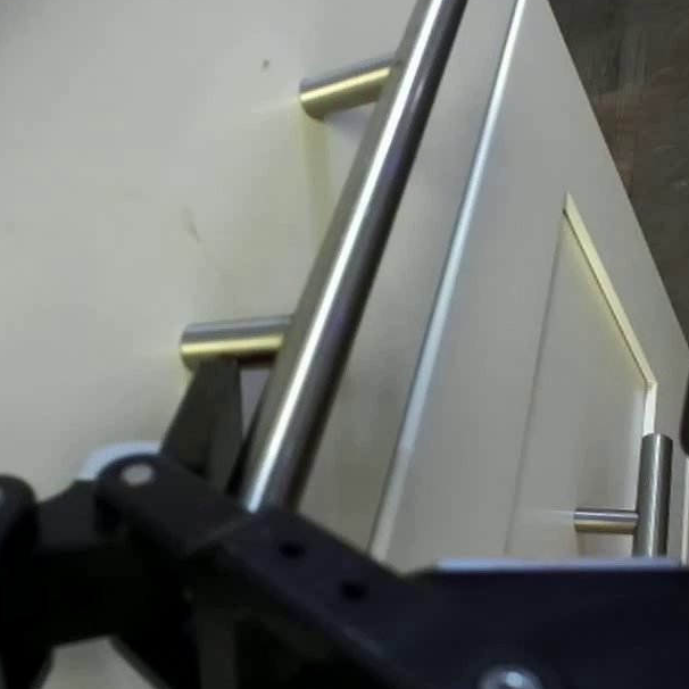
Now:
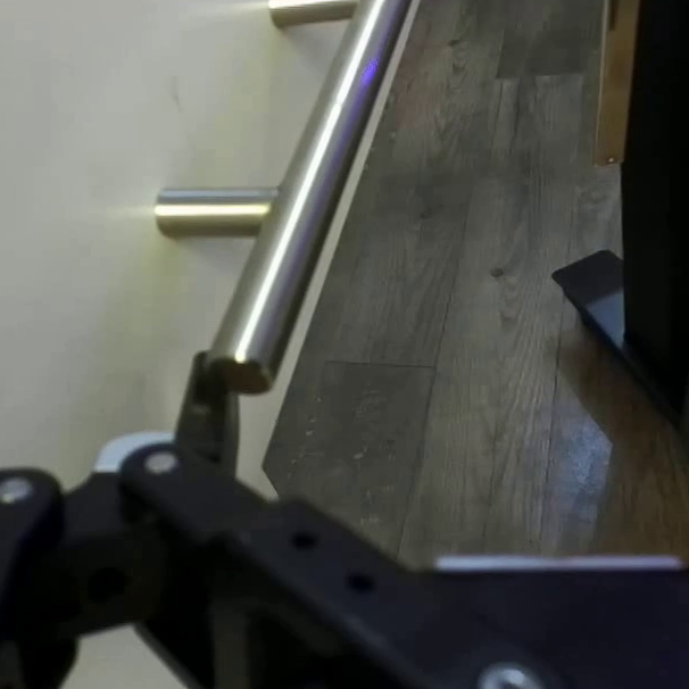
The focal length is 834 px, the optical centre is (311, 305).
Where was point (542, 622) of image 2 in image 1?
on the gripper
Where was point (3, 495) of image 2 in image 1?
on the gripper
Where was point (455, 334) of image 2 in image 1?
out of view
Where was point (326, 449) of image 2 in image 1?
out of view
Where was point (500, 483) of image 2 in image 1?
out of view
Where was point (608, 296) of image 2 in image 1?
out of view
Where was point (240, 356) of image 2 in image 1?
moved
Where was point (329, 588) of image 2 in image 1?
on the gripper
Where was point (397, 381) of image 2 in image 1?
out of view
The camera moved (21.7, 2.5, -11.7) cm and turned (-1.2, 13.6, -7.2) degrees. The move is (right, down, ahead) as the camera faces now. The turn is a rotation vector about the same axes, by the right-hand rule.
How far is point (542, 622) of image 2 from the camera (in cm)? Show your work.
Same point in image 1: it moves with the camera, so can't triangulate
Estimated depth ≈ 8.7 cm
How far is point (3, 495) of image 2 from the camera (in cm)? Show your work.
Same point in image 1: it moves with the camera, so can't triangulate
Estimated depth ≈ 10.5 cm
